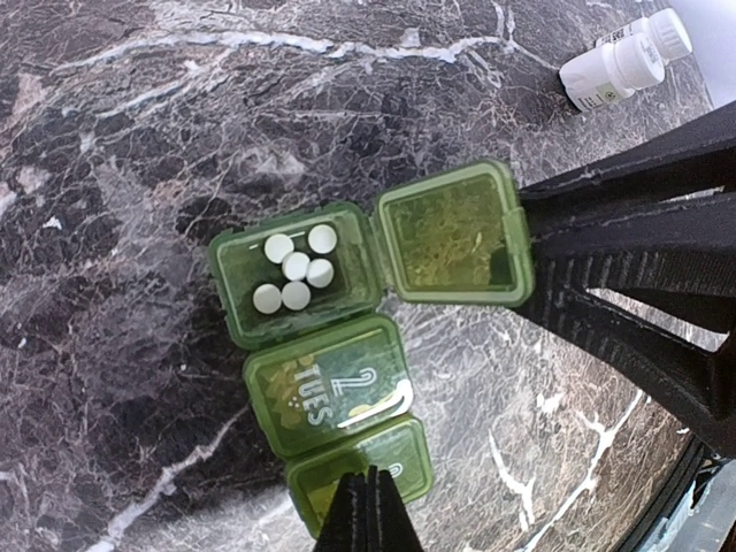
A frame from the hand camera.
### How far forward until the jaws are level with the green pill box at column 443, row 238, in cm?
2.1 centimetres

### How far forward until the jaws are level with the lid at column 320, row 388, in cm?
1.1 centimetres

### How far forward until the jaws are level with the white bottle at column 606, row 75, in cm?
10.9 centimetres

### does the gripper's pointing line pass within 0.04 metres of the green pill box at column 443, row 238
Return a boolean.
false

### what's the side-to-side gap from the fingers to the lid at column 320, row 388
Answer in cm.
left by 1.2 centimetres

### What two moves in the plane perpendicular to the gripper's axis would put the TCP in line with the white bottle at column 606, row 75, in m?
right by 0.115 metres; up by 0.116 metres

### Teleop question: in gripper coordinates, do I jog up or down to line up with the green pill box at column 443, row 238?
up

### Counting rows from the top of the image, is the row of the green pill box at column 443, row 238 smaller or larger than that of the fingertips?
smaller

